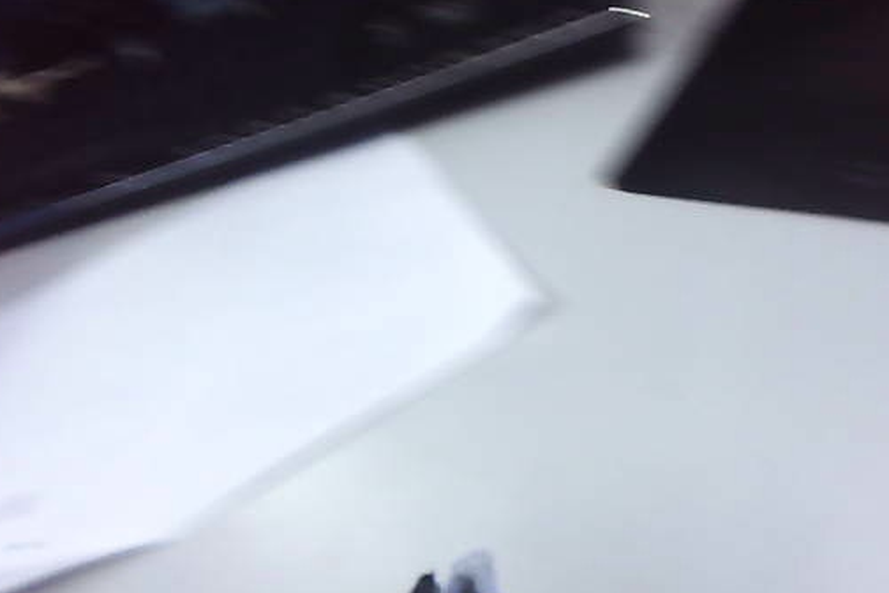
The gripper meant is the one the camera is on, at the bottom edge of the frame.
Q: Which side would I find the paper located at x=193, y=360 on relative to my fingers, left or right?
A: Left
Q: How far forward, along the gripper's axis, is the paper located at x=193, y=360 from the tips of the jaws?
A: Around 20.6 centimetres
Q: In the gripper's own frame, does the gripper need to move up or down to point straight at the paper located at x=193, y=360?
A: Down
